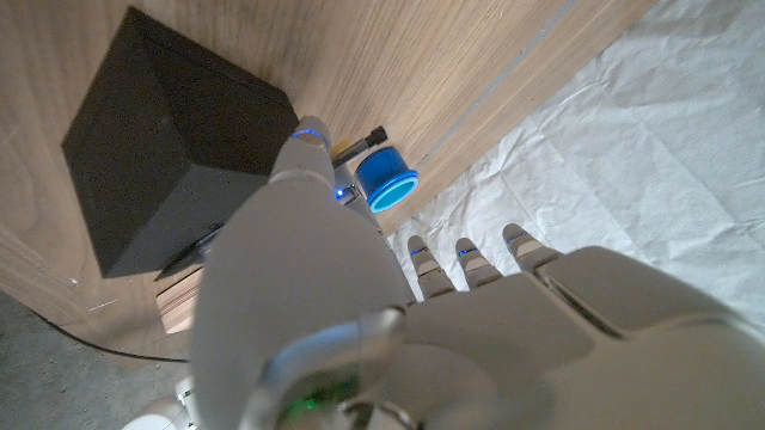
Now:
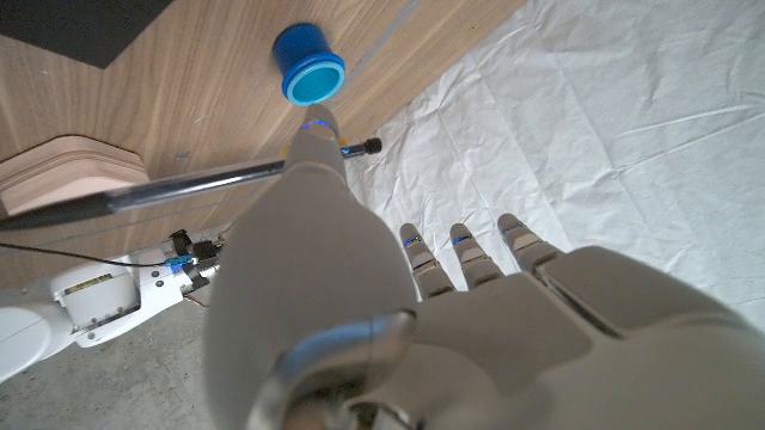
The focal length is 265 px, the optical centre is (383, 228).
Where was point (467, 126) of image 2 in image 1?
[536, 185]
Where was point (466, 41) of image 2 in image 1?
[526, 109]
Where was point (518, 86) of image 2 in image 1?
[590, 143]
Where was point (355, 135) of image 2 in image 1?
[417, 203]
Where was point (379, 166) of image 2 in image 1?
[442, 229]
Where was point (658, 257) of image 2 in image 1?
out of view
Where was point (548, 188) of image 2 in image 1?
[646, 246]
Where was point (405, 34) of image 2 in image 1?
[468, 125]
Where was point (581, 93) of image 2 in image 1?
[673, 144]
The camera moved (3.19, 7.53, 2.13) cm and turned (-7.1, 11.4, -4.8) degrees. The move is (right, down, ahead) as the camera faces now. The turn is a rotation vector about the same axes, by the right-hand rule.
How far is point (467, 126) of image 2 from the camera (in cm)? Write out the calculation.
In image 1: (536, 185)
Lens distortion: small, but non-square pixels can throw off triangulation
Depth by eye: about 59.9 cm
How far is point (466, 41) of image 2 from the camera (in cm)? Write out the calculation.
In image 1: (526, 109)
Lens distortion: small, but non-square pixels can throw off triangulation
Depth by eye: about 51.8 cm
